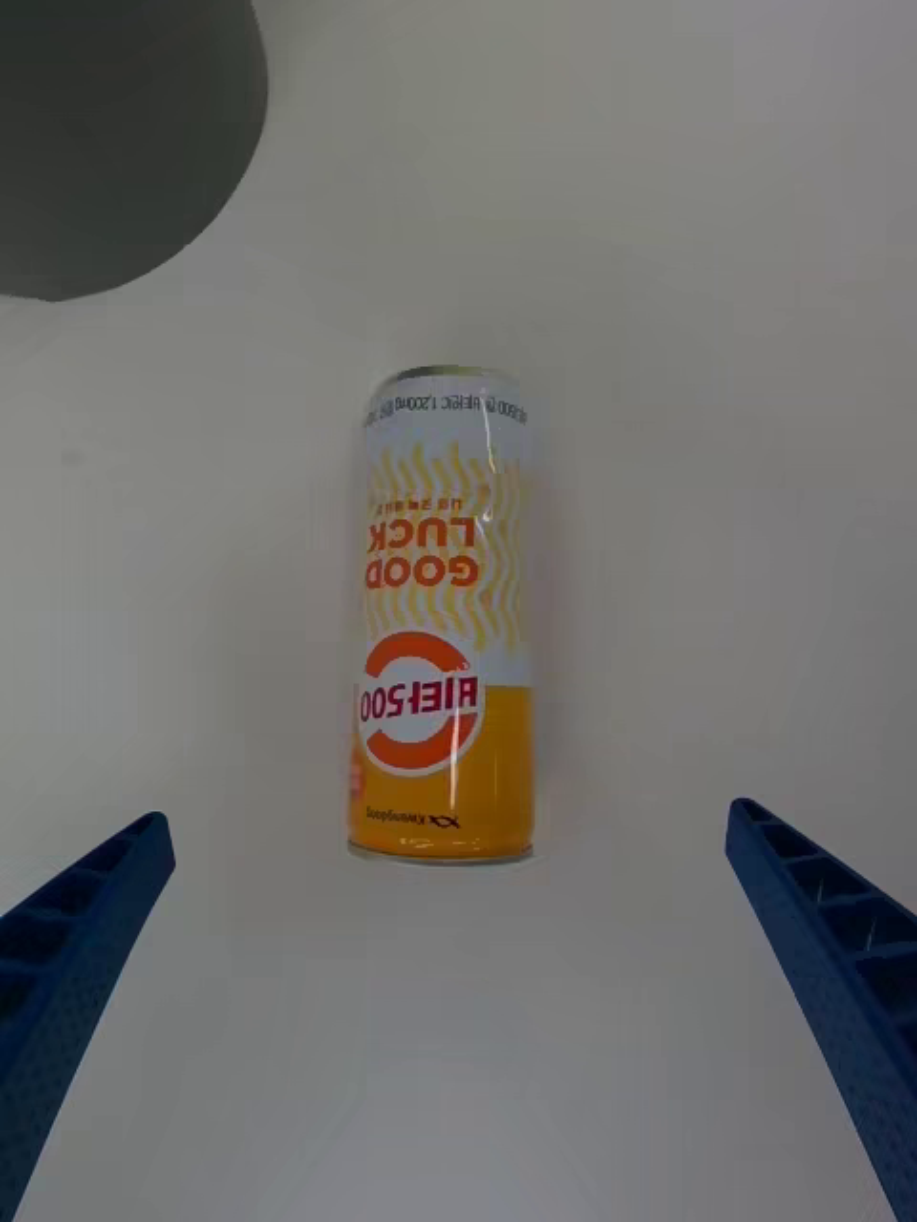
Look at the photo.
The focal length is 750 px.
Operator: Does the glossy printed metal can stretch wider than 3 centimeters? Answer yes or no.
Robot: yes
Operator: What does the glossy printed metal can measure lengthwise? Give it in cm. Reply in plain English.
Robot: The real-world length of the glossy printed metal can comes to approximately 13.1 centimeters.
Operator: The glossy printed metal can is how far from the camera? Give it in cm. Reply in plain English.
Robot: The glossy printed metal can is at a depth of 19.4 centimeters.
